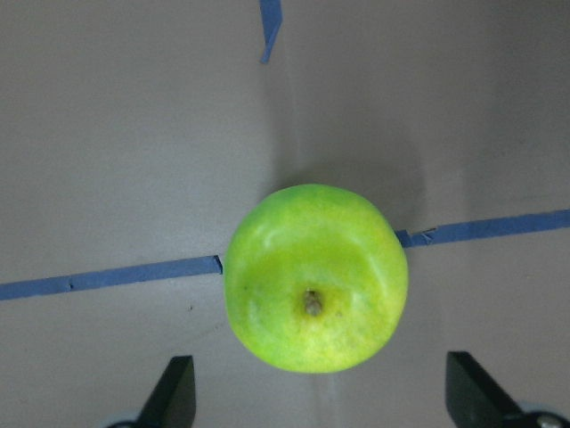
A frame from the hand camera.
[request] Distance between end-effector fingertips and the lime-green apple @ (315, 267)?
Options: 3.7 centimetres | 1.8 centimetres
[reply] 3.7 centimetres
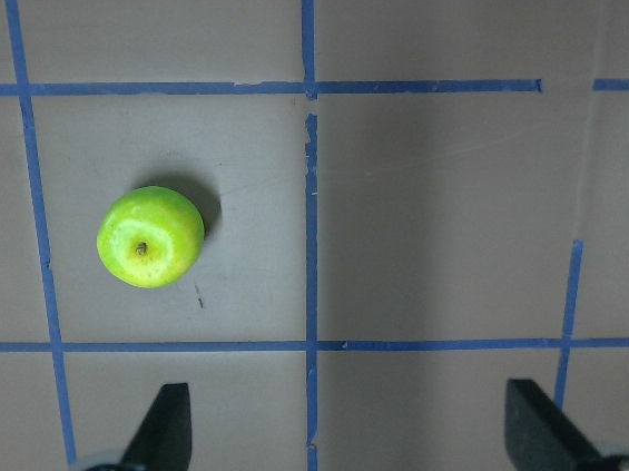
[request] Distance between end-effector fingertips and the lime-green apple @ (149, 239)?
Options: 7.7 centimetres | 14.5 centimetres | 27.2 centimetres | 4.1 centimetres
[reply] 27.2 centimetres
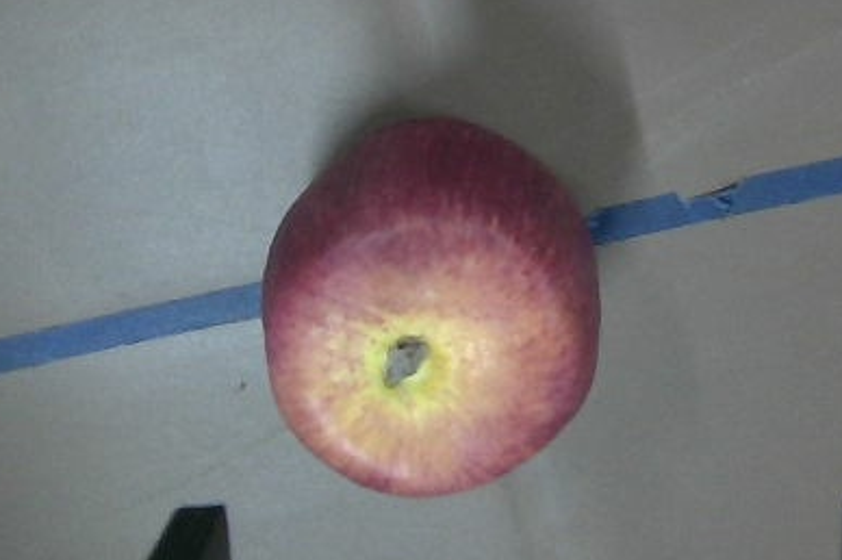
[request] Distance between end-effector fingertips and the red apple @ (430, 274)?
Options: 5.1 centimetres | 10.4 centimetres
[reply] 5.1 centimetres
